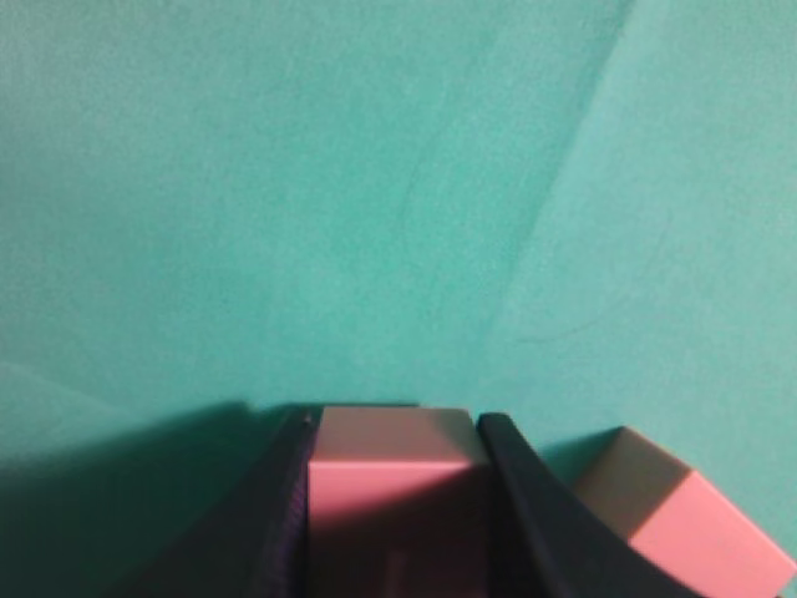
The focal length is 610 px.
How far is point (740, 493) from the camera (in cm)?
14.8
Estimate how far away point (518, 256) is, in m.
0.140
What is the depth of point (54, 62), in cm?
13.4
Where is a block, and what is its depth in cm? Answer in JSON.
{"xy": [400, 474], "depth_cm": 10.1}
